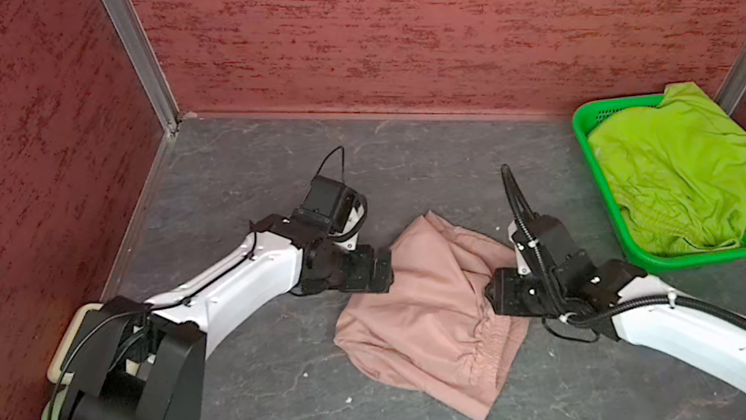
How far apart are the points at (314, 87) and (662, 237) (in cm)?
74.3
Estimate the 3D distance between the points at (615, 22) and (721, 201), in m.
0.384
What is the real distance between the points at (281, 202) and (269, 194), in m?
0.033
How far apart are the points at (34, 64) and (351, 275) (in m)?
0.558
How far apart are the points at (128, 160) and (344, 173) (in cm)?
42.2
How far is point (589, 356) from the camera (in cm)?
90.9
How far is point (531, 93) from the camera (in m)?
1.220
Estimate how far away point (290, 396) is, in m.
0.865
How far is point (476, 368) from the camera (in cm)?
83.7
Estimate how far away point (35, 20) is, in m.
0.839
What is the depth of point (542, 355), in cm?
90.7
